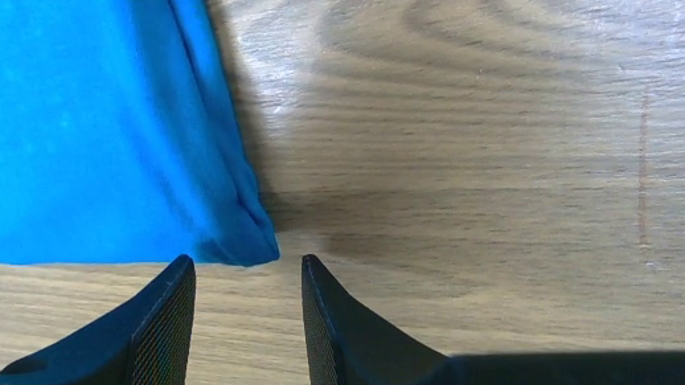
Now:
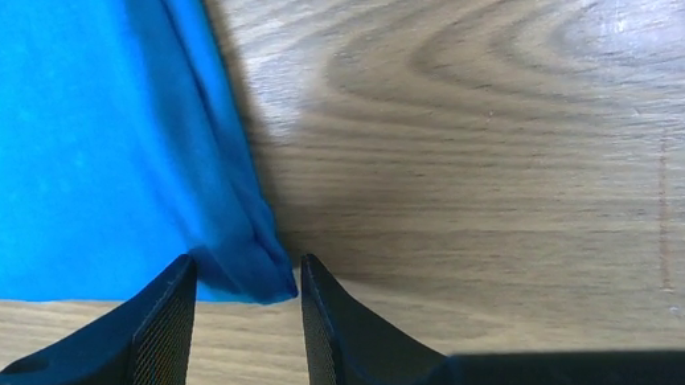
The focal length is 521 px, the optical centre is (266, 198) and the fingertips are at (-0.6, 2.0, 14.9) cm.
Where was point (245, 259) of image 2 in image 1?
[230, 223]
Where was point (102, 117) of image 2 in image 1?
[89, 78]
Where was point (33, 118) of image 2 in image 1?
[19, 78]
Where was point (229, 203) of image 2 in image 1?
[215, 165]
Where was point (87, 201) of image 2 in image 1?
[74, 163]
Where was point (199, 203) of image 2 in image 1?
[184, 163]
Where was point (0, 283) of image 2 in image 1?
out of view
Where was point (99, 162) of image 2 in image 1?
[86, 123]
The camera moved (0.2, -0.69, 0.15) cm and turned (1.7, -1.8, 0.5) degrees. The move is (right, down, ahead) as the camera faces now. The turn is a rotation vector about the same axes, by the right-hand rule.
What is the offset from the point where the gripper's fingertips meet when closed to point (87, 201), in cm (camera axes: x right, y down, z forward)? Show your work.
Match in image 1: (74, 163)
Lens distortion: small
With the camera's turn undone = (74, 163) rotated by (-1.7, 1.8, -0.5) degrees = (92, 180)
Disparity in y = 180 − 201 = -21 px
Pixels from centre = 180 − 198 = -18 px
Depth = (focal length × move down − pixels from centre × move ahead) / disparity = (521 × (-0.69) − (-18) × 0.15) / (-21) = (-359.49 − (-2.7)) / (-21) = -356.79 / (-21) = 17.0 cm
Right of the camera = (x − centre x) × depth / focal length = (87 − 266) × 17.0 / 521 = -5.8 cm
Down from the camera = (y − centre y) × depth / focal length = (201 − 198) × 17.0 / 521 = 0.1 cm
From the fingertips = (right, down, depth) − fingertips = (-5.8, 0.1, 17.0) − (-0.6, 2.0, 14.9) = (-5.2, -1.9, 2.1) cm
Between the fingers? no
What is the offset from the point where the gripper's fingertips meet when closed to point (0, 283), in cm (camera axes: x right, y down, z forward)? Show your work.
Match in image 1: out of view, so can't triangulate
Depth by eye ≈ 20.4 cm
Right of the camera = (x − centre x) × depth / focal length = (0 − 266) × 20.4 / 521 = -10.4 cm
Down from the camera = (y − centre y) × depth / focal length = (283 − 198) × 20.4 / 521 = 3.3 cm
From the fingertips = (right, down, depth) − fingertips = (-10.4, 3.3, 20.4) − (-0.6, 2.0, 14.9) = (-9.8, 1.3, 5.5) cm
Between the fingers? no
